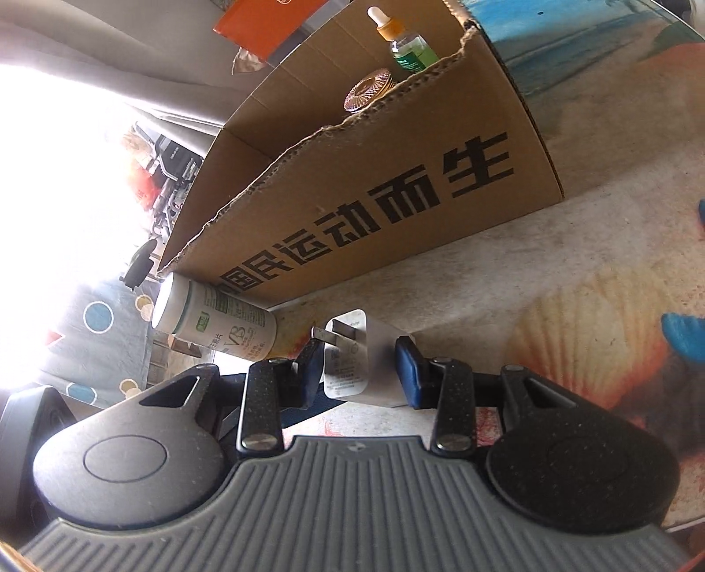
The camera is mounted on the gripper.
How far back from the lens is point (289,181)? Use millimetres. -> 155
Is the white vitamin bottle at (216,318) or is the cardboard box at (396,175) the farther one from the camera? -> white vitamin bottle
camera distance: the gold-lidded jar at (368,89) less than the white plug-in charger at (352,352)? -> No
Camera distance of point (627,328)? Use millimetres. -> 113
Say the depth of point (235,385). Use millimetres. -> 90
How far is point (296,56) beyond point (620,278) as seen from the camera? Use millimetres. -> 169
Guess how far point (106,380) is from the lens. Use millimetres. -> 1674
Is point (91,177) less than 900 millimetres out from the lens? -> No
